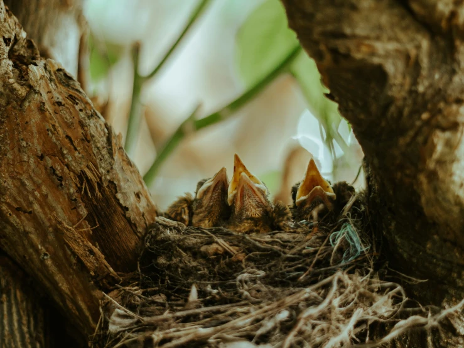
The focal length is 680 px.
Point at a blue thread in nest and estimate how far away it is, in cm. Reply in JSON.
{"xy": [350, 240], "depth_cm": 29.7}
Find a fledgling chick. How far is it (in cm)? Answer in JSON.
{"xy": [253, 204], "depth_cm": 36.2}
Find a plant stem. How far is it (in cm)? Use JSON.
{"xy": [217, 114], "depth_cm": 40.7}
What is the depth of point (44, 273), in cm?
29.4
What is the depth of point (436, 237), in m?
0.265
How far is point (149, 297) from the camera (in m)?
0.287
